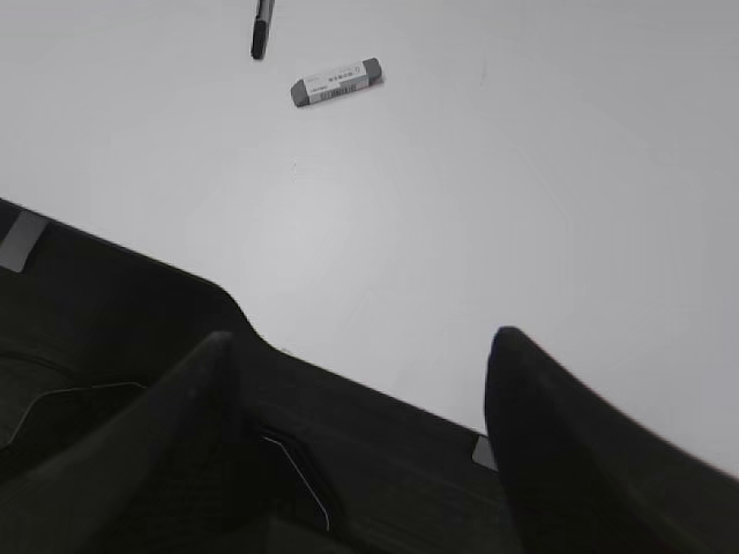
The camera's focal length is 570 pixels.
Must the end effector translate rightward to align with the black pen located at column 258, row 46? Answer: no
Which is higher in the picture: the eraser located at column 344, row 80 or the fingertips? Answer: The eraser located at column 344, row 80 is higher in the picture.
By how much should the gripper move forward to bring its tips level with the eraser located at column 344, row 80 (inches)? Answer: 12 in more.
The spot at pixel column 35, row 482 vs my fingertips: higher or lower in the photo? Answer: In the photo, the spot at pixel column 35, row 482 appears lower than the fingertips.
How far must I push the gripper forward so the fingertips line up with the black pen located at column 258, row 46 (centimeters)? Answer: Close to 33 cm.
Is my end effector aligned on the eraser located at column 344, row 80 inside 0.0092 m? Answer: no
